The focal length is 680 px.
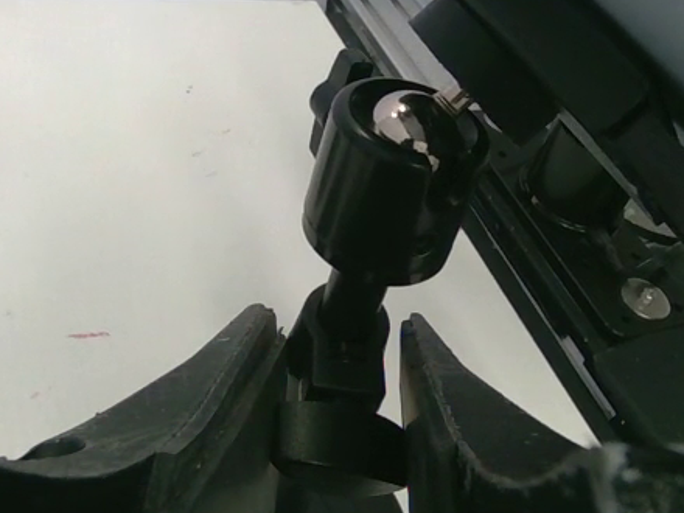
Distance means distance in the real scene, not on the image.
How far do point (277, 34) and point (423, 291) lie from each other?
0.254 meters

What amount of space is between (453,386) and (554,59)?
0.049 metres

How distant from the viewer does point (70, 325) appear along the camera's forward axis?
11.83 inches

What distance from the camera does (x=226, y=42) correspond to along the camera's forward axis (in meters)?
0.485

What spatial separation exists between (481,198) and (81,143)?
0.786ft

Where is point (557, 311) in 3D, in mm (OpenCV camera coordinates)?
(119, 31, 370)

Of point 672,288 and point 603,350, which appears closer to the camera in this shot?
point 603,350

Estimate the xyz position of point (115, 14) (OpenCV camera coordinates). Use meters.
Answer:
(-0.161, -0.172, 0.482)

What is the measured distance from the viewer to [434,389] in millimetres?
98

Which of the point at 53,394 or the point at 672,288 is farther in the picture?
the point at 672,288

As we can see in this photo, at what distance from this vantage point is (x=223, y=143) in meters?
0.408

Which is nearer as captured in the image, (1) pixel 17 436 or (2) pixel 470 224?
(1) pixel 17 436

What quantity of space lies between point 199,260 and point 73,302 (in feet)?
0.204

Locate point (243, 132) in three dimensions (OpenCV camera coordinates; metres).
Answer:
(-0.061, -0.076, 0.418)

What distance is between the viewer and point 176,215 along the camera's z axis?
1.179 ft

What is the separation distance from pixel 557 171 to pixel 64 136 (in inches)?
11.11

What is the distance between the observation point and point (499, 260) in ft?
1.295

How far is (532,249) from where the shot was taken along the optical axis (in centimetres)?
39.5

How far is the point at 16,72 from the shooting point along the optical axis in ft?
1.359

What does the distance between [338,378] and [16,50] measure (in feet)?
1.352

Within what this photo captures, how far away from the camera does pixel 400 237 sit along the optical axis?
0.112 meters

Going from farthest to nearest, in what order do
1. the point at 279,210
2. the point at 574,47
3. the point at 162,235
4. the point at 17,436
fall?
the point at 279,210 > the point at 162,235 > the point at 17,436 > the point at 574,47

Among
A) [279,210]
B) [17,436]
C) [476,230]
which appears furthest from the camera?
[476,230]
